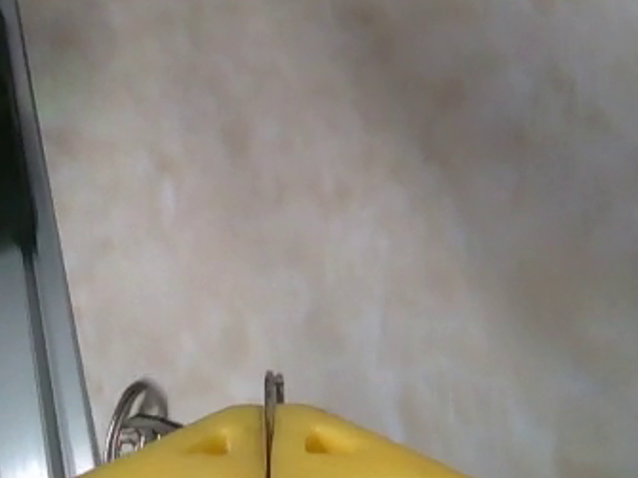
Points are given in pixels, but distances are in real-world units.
the spot at pixel column 341, row 239 distance from the spot at pixel column 385, row 454 - 26.4cm
distant one of the spot at pixel column 341, row 239, the spot at pixel column 141, row 101 - the spot at pixel column 141, row 101
the spot at pixel column 385, row 454 camera range - 8.0cm
